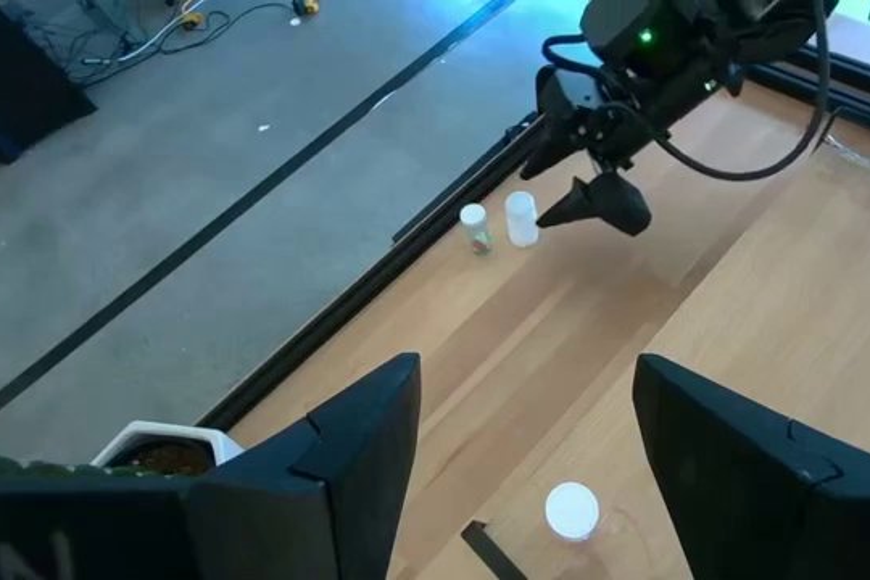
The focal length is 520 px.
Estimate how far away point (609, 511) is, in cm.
30.9
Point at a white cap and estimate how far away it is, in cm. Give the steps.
Pixel: (572, 505)
Edge pixels: (553, 490), (592, 530)
Size in pixels = √((592 - 553)² + (530 - 490)²) = 56 px
Physical size ≈ 2.6 cm
Depth = focal length · physical size / size in pixels = 520 · 2.6 / 56 = 24.1 cm
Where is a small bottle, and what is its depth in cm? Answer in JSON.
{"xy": [522, 211], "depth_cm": 54.3}
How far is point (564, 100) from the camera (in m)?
0.439
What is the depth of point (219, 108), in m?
2.219
